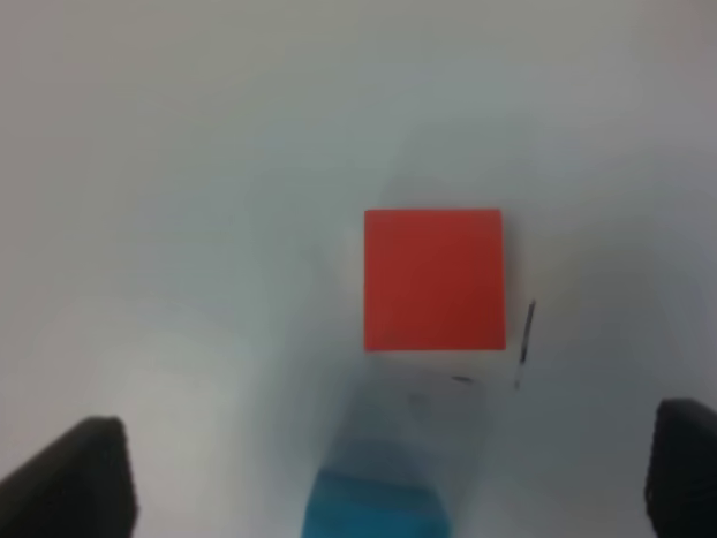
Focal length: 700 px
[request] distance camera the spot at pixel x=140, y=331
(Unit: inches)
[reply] approx. 9.1 inches
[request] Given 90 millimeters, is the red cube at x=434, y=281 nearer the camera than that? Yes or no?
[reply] no
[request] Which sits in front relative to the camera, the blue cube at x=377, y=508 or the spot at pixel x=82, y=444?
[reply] the spot at pixel x=82, y=444
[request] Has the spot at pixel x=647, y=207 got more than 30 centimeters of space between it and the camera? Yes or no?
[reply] no
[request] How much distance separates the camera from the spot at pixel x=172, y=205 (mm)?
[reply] approx. 236 millimeters
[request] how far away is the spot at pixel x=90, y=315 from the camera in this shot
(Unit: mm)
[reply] approx. 231 millimeters
